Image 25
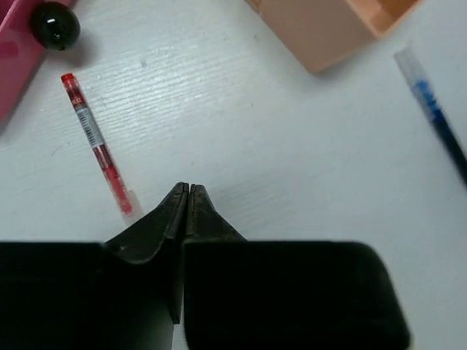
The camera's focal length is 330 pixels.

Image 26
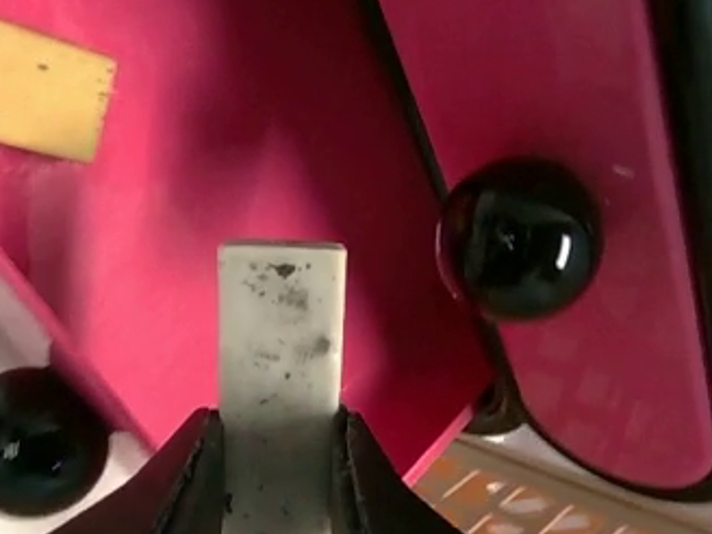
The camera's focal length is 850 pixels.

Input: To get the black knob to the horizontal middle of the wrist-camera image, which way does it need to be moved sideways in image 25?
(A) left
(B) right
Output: (B)
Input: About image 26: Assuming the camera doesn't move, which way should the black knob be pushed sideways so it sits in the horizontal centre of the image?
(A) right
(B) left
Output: (B)
